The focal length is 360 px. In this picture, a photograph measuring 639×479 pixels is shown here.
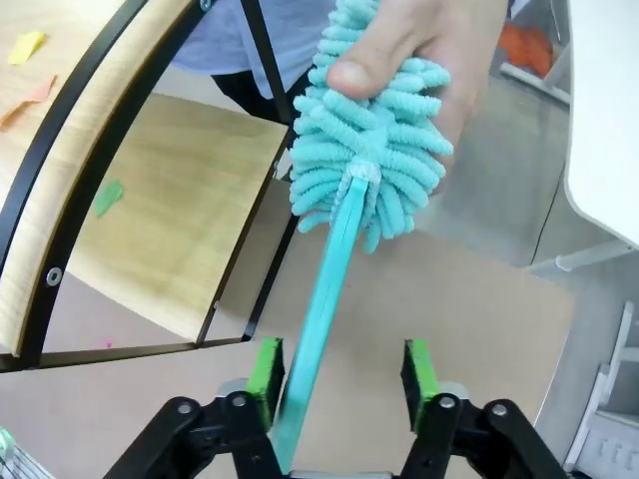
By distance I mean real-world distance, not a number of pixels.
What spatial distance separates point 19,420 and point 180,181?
64.7cm

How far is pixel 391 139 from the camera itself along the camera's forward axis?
0.140 m

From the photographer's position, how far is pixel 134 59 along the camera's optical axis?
0.440 ft

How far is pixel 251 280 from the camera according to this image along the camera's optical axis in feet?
1.471

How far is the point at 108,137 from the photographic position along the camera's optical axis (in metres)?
0.135

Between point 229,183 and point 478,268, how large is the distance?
292 millimetres

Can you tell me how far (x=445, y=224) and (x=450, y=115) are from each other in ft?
3.602

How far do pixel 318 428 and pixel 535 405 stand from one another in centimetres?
26.6

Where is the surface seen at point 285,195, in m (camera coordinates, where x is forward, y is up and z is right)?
(0.462, 0.070, -0.032)

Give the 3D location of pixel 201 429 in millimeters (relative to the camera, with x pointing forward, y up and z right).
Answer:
(88, -49, -30)

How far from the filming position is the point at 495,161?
3.884 ft

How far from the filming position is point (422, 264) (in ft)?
1.342

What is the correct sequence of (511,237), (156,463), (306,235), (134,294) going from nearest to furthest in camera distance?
(156,463) → (134,294) → (306,235) → (511,237)

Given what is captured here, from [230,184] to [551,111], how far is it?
145.3cm

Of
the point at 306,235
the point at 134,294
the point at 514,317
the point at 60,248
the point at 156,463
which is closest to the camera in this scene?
the point at 156,463

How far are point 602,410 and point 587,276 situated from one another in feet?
1.690

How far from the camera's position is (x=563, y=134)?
1147 mm

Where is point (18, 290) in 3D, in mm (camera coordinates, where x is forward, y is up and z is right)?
(119, -18, -124)

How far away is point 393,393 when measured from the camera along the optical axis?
1.271 ft

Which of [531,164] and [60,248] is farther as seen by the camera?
[531,164]

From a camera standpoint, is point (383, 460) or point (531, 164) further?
point (531, 164)

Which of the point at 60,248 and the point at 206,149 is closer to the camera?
the point at 60,248

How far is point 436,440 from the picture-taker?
3.18 inches
